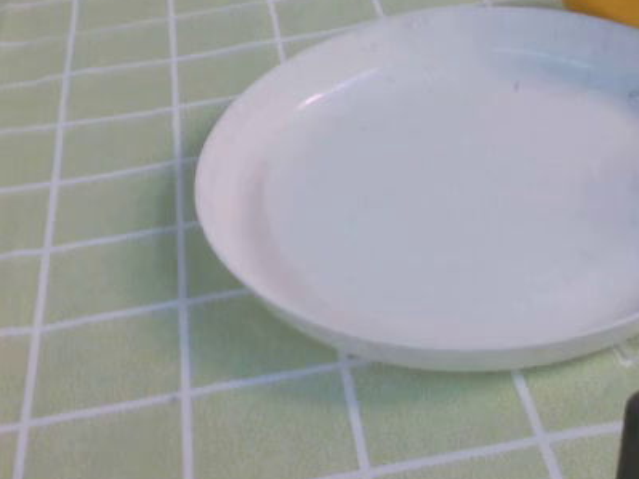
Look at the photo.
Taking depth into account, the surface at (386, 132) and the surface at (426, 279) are 0.081 m apart.
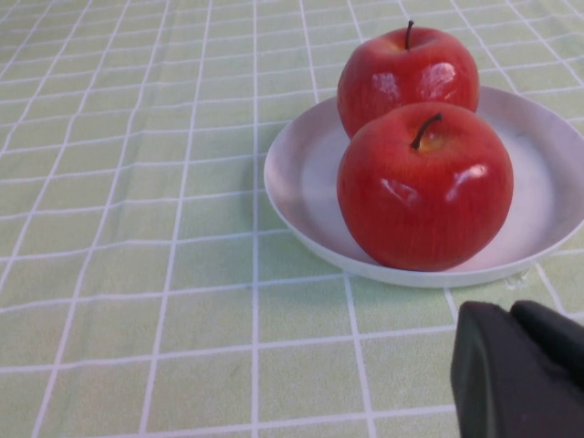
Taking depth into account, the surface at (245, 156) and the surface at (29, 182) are 0.149 m apart.
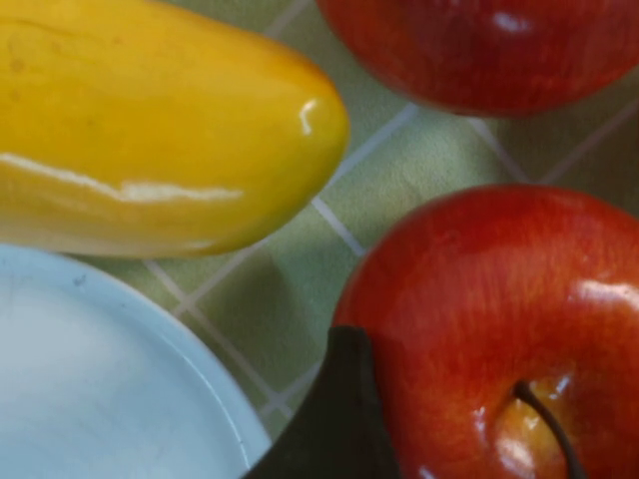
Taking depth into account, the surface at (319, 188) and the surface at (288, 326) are 0.056 m apart.
